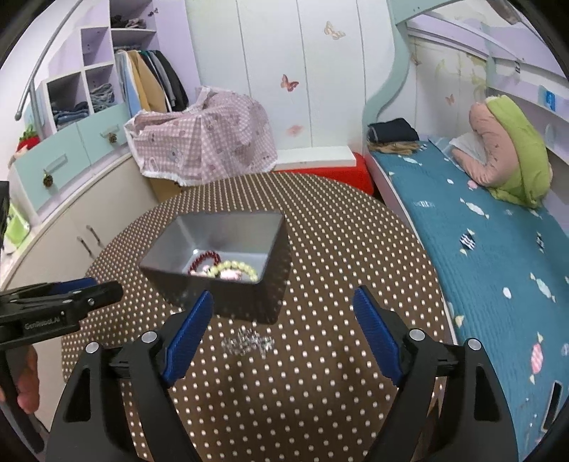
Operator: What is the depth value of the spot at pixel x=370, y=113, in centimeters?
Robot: around 127.4 centimeters
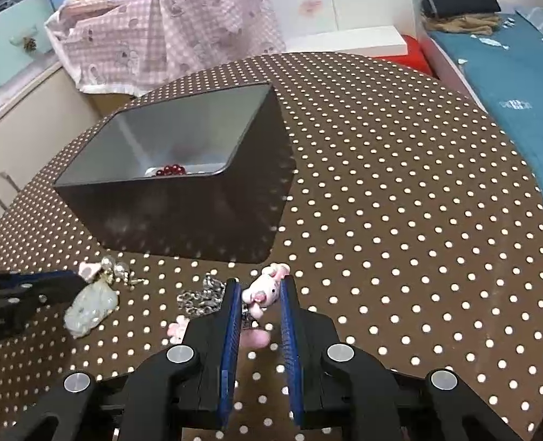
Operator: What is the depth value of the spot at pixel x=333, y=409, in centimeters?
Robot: around 6.5 centimeters
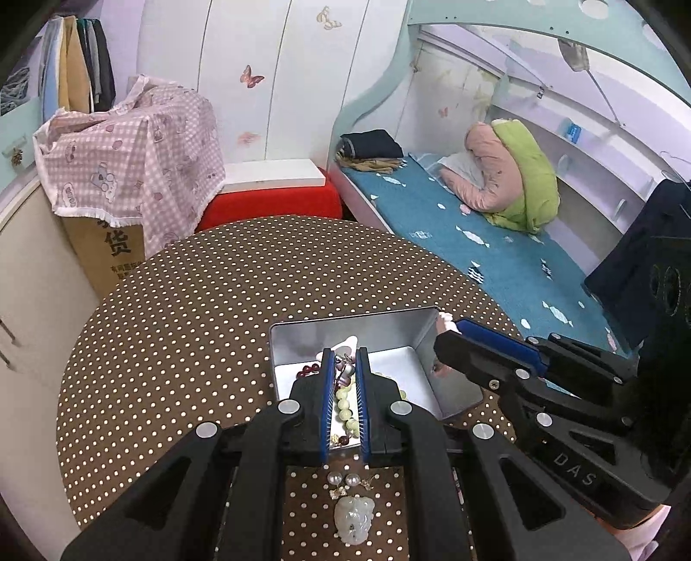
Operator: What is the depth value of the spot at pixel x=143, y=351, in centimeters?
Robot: around 20.7 centimeters
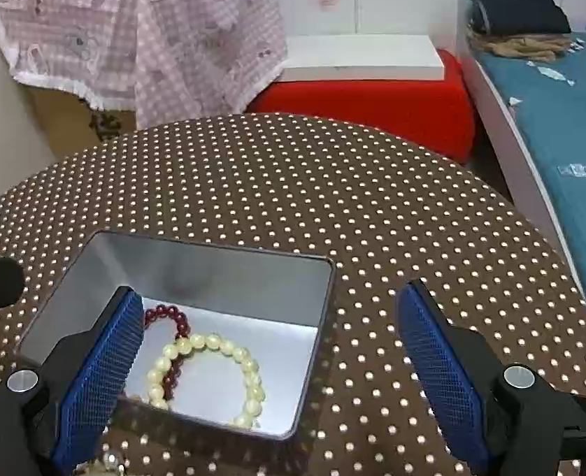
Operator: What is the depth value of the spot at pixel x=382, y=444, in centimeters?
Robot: around 20.6 centimeters
